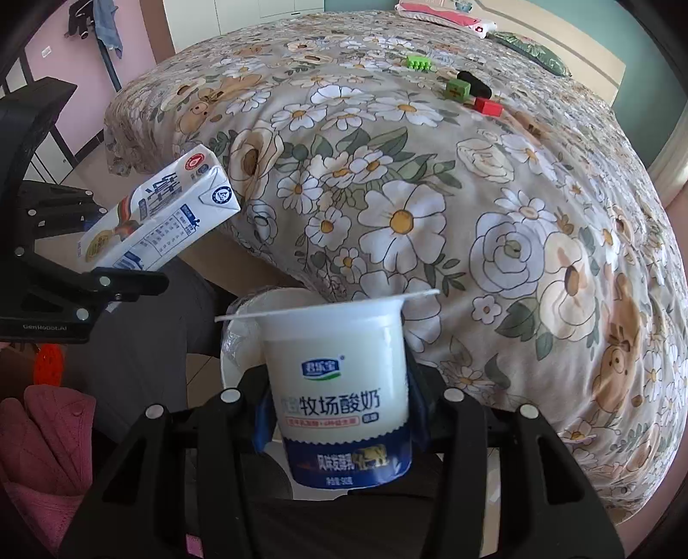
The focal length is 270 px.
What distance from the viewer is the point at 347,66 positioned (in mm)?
329

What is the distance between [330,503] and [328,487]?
283mm

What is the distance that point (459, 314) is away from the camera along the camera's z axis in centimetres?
18.0

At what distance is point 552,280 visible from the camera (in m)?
0.15

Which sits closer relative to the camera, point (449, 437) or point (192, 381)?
point (449, 437)

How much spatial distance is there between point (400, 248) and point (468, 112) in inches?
9.02

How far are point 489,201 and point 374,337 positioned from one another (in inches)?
6.91

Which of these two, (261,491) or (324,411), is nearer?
(324,411)

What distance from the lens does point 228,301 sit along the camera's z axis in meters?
0.45

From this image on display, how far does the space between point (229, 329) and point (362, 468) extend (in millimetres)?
379

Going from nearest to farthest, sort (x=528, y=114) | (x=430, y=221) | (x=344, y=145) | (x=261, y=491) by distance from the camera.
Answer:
(x=430, y=221) → (x=344, y=145) → (x=528, y=114) → (x=261, y=491)

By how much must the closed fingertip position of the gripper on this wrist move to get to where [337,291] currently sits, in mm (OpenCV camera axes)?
(-5, -27, 120)

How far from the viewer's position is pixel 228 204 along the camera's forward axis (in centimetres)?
14.3

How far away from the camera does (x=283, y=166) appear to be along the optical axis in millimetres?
235

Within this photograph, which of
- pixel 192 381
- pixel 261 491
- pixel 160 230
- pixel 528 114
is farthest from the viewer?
pixel 192 381

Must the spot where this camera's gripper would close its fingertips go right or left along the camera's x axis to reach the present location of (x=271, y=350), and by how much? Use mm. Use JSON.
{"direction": "left", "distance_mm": 21}

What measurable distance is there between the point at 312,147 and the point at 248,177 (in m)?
0.09

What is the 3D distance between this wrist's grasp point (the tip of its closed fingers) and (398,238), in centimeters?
11.0

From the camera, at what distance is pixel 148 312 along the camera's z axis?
27.1cm

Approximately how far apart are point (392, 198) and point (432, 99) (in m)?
0.20

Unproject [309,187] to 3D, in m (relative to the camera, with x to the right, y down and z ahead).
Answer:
(-0.029, -0.086, 0.228)

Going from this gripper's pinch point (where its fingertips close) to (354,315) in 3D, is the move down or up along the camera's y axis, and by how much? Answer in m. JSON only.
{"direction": "up", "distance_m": 0.028}

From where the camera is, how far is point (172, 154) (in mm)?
309

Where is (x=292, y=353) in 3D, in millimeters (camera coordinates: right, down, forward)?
(-13, 19, 69)

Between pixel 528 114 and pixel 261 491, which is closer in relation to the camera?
pixel 528 114

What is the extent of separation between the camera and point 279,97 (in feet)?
0.85

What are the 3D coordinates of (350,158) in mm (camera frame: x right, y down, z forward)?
(8, -111, 219)
